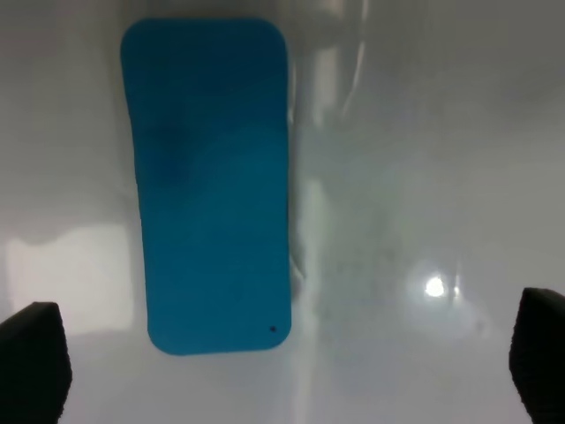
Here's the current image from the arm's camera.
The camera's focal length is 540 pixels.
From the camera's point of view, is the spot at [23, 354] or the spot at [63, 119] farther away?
The more distant is the spot at [63, 119].
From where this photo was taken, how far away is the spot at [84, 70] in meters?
Somewhere near 0.161 m.
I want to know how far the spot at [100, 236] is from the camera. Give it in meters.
It's 0.173 m away.
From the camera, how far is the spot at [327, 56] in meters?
0.166 m or so.
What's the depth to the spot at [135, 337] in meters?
I'd say 0.181 m.
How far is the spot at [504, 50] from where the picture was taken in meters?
Maybe 0.171 m.
